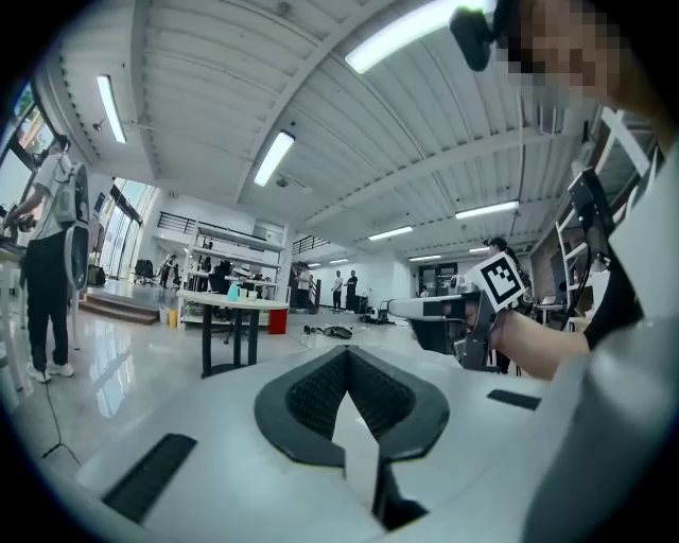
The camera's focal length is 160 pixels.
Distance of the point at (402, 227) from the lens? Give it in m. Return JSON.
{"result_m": 3.360}
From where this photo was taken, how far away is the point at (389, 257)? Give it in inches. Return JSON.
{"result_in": 220.0}
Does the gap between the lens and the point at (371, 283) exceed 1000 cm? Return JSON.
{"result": false}
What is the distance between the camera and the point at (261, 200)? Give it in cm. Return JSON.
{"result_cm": 338.2}
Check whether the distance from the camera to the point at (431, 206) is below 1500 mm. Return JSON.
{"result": false}
